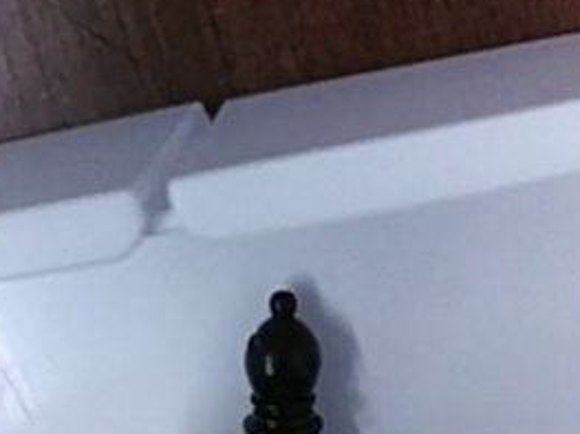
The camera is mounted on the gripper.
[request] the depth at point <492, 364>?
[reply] 9.9cm.
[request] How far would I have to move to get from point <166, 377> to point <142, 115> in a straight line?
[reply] 3.6cm.
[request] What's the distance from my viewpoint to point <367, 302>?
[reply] 9.7cm.
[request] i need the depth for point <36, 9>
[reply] 9.0cm.
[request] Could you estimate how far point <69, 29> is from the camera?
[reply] 9.1cm.
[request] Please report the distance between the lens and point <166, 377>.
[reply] 10.1cm.
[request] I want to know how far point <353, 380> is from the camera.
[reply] 10.0cm.
